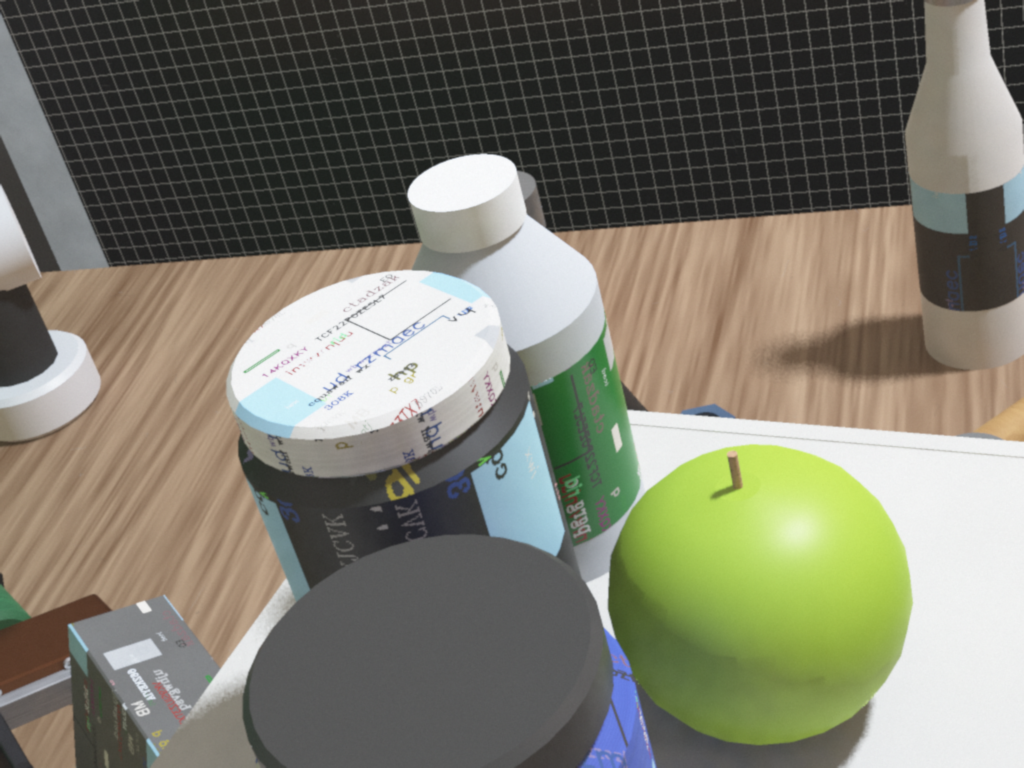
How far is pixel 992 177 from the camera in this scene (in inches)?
33.29

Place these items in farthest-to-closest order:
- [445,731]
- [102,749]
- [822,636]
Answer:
[102,749]
[822,636]
[445,731]

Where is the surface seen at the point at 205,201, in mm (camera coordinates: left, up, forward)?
(282, 168, 1491)

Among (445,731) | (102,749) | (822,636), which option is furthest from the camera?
(102,749)

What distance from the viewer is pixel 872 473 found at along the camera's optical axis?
494 mm

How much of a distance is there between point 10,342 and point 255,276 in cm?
20.2

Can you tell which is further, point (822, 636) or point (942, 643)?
point (942, 643)

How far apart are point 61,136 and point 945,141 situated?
0.91 metres

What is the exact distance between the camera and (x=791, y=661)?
37.7cm

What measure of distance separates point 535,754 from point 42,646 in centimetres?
46.7

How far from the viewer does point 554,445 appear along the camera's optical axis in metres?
0.45

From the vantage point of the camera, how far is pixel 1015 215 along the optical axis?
2.839 feet

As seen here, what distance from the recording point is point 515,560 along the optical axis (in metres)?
0.33

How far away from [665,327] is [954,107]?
252 millimetres

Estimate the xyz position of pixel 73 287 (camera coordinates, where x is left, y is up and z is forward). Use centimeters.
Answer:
(33.6, 7.4, 124.4)

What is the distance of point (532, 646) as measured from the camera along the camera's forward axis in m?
0.31

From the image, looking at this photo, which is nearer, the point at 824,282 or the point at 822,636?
the point at 822,636

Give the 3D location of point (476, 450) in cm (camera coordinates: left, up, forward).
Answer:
(0.8, -1.5, 37.5)

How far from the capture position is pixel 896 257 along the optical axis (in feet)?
3.37

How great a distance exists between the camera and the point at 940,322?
35.82 inches

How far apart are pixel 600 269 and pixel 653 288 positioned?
0.05 meters

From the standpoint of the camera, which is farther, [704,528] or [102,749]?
[102,749]

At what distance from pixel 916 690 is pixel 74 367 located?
0.77 meters
